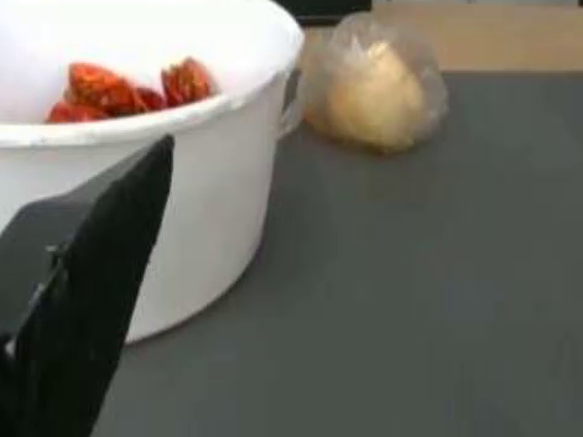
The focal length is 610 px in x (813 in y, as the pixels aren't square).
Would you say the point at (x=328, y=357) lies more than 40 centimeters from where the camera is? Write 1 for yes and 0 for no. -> 0
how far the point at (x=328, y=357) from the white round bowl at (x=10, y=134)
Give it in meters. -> The Euclidean distance from the point at (x=328, y=357) to the white round bowl at (x=10, y=134) measures 0.151 meters.
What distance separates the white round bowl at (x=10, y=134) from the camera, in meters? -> Measured from the camera, the white round bowl at (x=10, y=134) is 0.230 meters away.
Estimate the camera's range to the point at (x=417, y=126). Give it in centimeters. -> The point at (x=417, y=126) lies at roughly 45.0 centimeters from the camera.
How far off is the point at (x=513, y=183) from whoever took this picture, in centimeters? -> In camera coordinates, the point at (x=513, y=183) has a depth of 42.1 centimeters.
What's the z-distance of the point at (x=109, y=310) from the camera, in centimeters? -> From the lens, the point at (x=109, y=310) is about 10.7 centimeters away.
